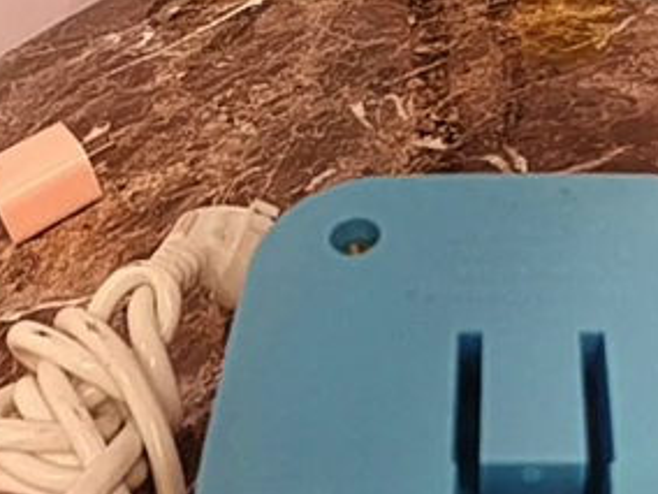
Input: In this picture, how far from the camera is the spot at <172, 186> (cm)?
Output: 32.2 cm.
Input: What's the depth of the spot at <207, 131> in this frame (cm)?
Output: 35.4 cm.
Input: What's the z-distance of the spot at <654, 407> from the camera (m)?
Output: 0.069 m.
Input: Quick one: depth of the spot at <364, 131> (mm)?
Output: 331 mm.
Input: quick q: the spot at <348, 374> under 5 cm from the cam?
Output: No.
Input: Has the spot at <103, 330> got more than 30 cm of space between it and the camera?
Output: No.
